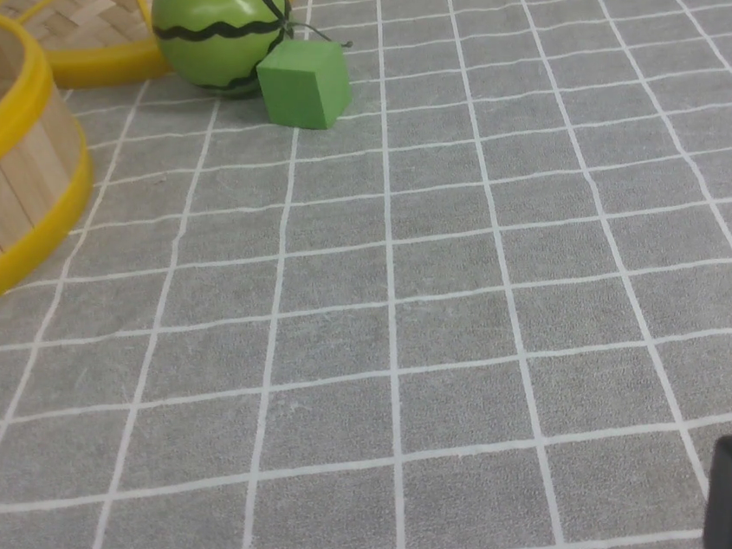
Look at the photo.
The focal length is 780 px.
Prompt: From this vantage point, how far off is point 87,126?
Response: Somewhere near 48.2 centimeters.

Prompt: Depth order question: does point 629,32 come after point 378,335 going away from the camera?
Response: yep

Prompt: I'd like the distance from the camera to point 427,339.
Response: 30.0 centimeters.

Prompt: need distance point 699,529 to point 501,69
Response: I get 30.2 centimeters.

